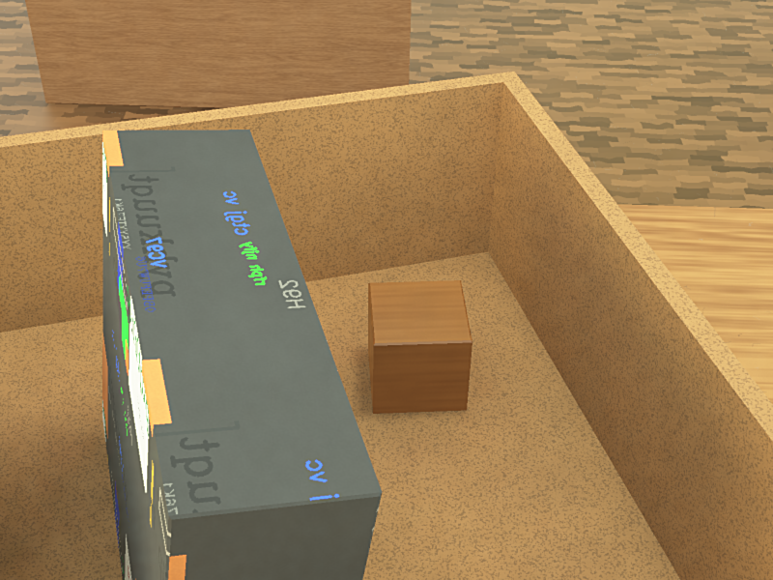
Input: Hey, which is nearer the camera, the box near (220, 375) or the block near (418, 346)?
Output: box
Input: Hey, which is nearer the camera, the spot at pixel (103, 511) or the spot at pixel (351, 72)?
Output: spot at pixel (103, 511)
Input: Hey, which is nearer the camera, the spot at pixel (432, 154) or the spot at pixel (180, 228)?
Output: spot at pixel (180, 228)
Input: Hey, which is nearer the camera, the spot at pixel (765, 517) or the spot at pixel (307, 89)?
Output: spot at pixel (765, 517)
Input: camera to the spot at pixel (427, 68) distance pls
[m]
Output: 2.611
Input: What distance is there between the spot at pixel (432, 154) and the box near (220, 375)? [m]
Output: 0.303
